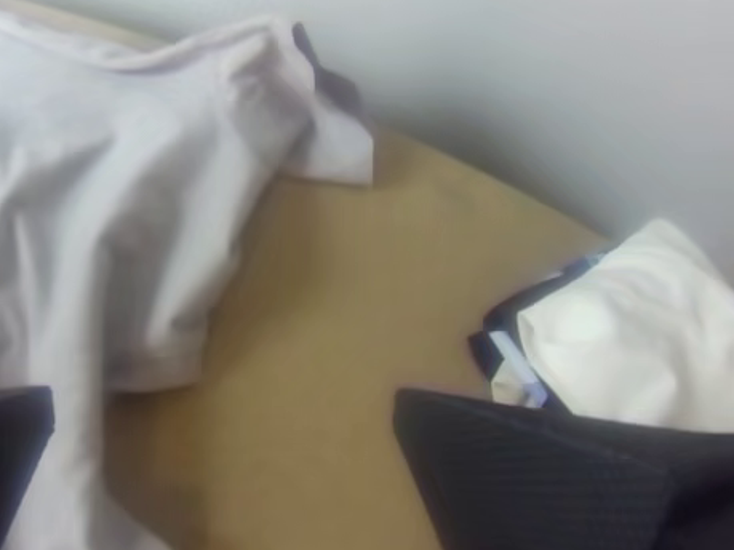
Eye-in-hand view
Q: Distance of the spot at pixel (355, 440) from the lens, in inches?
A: Close to 12.6 inches.
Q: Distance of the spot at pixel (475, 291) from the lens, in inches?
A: Close to 15.8 inches.
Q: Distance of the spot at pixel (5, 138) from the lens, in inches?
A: Close to 13.8 inches.
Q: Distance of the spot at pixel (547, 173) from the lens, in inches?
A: Close to 22.3 inches.
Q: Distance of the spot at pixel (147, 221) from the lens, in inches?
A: Close to 13.3 inches.
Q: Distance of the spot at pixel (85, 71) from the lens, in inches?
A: Close to 16.0 inches.
